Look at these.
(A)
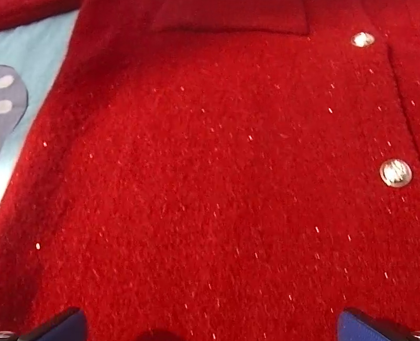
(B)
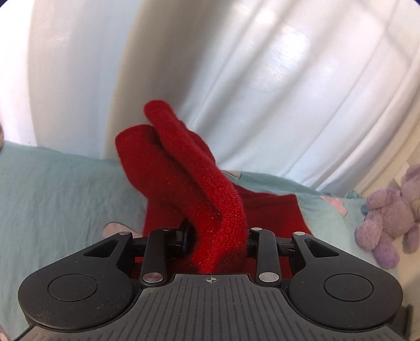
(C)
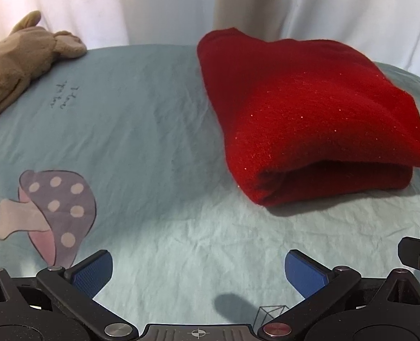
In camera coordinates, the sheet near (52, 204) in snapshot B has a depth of 238mm.
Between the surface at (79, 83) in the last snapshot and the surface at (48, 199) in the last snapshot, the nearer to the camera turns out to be the surface at (48, 199) in the last snapshot.
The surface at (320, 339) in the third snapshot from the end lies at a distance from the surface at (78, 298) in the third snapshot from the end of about 112mm.
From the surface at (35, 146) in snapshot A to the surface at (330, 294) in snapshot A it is 178mm.
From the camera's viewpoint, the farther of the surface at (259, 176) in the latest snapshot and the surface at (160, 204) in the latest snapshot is the surface at (160, 204) in the latest snapshot.
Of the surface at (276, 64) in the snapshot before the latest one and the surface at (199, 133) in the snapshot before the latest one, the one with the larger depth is the surface at (199, 133) in the snapshot before the latest one.
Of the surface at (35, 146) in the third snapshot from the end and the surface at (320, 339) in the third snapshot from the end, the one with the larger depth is the surface at (35, 146) in the third snapshot from the end.
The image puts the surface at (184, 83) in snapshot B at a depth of 308mm.
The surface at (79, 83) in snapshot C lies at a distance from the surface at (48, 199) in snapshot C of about 235mm.
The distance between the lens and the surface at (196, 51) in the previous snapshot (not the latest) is 266mm.
